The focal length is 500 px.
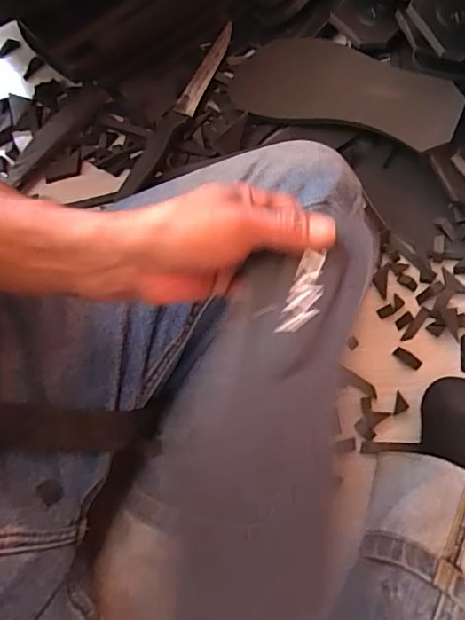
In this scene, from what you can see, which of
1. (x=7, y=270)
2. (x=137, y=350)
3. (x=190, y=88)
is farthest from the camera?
(x=190, y=88)

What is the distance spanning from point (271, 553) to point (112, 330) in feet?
0.723

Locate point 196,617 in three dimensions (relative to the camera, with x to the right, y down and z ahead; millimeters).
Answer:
(-17, 212, 443)

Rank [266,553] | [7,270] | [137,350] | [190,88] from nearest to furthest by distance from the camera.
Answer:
[7,270], [137,350], [266,553], [190,88]

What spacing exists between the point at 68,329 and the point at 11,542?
0.129m

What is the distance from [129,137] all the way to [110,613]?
417mm

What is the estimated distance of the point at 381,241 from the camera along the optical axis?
481 mm

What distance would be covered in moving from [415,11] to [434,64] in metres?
0.069

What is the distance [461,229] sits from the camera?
452mm

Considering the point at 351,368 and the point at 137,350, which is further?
the point at 351,368

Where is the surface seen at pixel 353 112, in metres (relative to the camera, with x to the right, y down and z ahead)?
(0.117, -0.194, 0.444)

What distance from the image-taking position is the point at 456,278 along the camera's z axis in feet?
1.521

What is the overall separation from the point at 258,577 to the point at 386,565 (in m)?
0.107

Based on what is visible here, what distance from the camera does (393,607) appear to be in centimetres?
37.8

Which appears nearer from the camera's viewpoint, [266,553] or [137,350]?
[137,350]

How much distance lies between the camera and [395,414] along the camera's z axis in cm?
46.5

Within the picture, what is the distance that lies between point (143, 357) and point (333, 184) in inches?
7.42

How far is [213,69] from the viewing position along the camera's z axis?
21.11 inches

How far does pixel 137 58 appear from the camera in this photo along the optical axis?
1.804ft

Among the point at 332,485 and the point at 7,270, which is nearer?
the point at 7,270

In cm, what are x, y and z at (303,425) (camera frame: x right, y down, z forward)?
(6.8, 9.4, 47.6)

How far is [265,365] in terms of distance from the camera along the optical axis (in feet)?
0.934

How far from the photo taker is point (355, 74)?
45.5 centimetres
